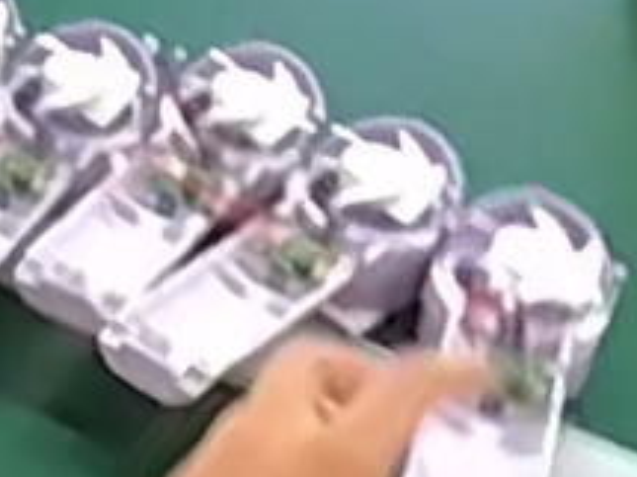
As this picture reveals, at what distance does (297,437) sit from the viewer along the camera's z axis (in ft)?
1.679

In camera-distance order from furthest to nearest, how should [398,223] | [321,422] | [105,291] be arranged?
[398,223], [105,291], [321,422]

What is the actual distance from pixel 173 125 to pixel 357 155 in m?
0.072

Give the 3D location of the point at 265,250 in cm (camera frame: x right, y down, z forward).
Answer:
(-1.9, 0.4, 65.3)

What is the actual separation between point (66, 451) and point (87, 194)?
9.4cm

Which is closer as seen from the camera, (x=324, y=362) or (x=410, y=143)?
(x=324, y=362)

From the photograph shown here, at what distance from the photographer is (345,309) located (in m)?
0.669

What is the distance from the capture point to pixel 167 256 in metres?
0.643

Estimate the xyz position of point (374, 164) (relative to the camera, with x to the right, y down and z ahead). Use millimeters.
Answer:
(21, -28, 688)

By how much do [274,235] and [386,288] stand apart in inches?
1.95

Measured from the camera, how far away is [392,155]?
2.267 feet

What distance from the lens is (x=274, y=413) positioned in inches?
20.73

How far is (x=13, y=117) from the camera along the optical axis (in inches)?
27.38

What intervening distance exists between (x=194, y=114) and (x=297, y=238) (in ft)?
0.275

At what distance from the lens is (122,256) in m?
0.636

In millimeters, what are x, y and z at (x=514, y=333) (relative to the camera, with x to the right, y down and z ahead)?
(66, 32, 640)

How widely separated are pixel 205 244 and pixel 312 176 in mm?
64

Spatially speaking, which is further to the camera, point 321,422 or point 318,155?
point 318,155

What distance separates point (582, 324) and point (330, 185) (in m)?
0.106

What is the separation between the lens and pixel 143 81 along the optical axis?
708mm

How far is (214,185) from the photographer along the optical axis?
0.676 meters

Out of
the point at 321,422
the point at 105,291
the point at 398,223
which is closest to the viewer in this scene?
the point at 321,422
